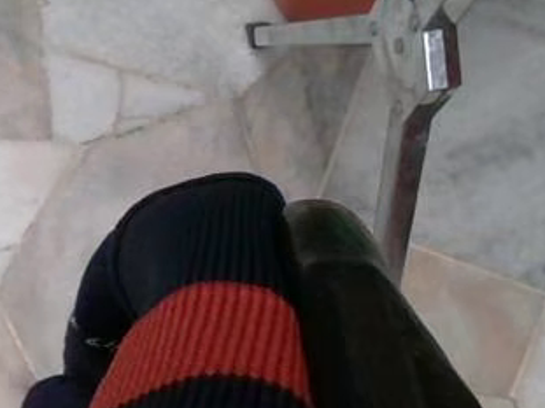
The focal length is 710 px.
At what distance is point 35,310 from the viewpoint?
0.671 m

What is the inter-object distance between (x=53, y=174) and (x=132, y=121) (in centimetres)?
10.1

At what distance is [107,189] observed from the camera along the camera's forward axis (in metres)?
0.724

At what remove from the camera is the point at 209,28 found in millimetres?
805

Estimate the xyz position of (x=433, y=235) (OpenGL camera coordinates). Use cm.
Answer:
(16.6, -3.4, -76.9)

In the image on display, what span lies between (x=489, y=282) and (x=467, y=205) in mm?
85

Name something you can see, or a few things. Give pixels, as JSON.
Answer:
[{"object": "dark red-striped garment", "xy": [195, 352]}]

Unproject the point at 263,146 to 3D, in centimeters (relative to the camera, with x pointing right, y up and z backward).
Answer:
(-1.1, 6.0, -76.7)

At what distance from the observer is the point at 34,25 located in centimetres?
77.5

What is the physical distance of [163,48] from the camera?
31.03 inches

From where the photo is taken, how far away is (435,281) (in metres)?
0.753

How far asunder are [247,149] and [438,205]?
0.690ft

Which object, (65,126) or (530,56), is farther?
(530,56)

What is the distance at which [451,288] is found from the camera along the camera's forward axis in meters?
0.753

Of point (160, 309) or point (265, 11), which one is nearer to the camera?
point (160, 309)

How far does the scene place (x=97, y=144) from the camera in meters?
0.739

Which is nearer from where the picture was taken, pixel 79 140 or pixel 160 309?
pixel 160 309

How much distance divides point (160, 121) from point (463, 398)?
0.698m
